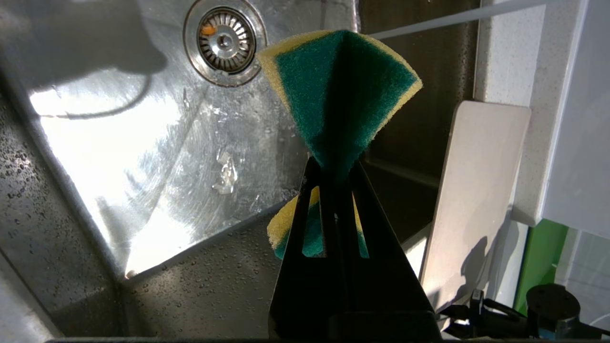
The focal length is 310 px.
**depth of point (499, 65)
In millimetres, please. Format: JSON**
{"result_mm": 419}

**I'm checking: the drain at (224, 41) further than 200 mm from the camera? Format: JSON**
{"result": true}

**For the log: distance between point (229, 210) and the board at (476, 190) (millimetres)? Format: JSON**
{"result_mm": 378}

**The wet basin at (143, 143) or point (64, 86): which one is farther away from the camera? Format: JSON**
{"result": "wet basin at (143, 143)"}

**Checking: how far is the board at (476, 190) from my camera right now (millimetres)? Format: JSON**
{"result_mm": 473}

